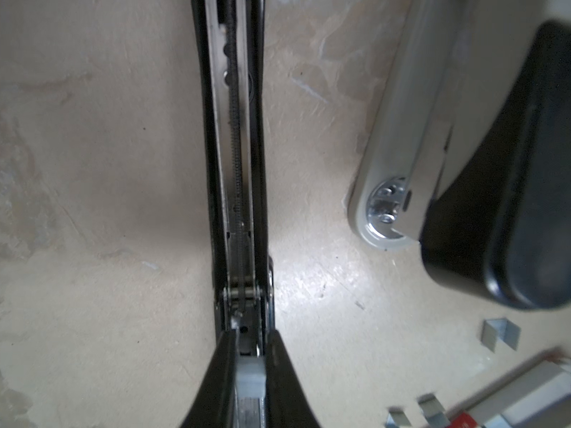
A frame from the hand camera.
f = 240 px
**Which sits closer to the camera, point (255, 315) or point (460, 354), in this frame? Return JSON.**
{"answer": "point (255, 315)"}

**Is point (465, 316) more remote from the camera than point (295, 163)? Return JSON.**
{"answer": true}

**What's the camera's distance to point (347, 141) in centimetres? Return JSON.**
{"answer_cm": 12.0}

